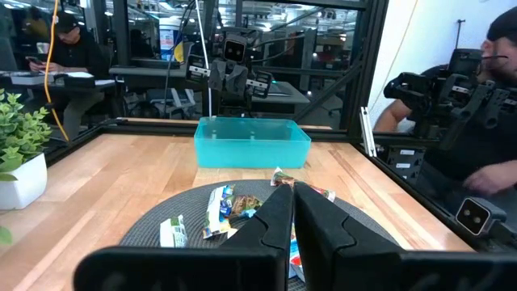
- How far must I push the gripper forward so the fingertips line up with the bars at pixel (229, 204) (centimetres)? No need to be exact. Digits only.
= 23
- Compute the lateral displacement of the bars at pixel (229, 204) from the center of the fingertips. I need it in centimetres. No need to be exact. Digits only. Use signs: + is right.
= -6
